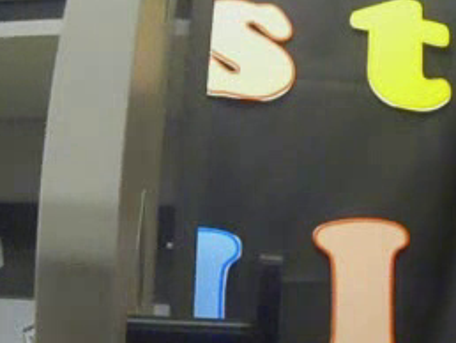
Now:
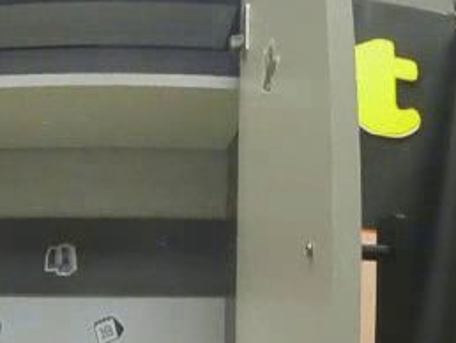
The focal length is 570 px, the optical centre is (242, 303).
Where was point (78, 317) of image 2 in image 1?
[5, 321]
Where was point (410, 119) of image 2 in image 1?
[438, 91]
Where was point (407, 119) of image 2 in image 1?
[434, 91]
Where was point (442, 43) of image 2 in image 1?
out of view
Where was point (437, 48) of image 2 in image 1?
out of view
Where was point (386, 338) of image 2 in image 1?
out of view
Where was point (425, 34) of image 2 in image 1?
out of view
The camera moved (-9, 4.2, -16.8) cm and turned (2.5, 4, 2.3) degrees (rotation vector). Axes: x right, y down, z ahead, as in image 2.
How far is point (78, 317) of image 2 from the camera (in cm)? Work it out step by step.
In image 1: (5, 321)
Lens distortion: too large to triangulate
Depth by eye ≈ 76.7 cm
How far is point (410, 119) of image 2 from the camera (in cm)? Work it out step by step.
In image 1: (438, 91)
Lens distortion: too large to triangulate
Depth by eye ≈ 116.8 cm
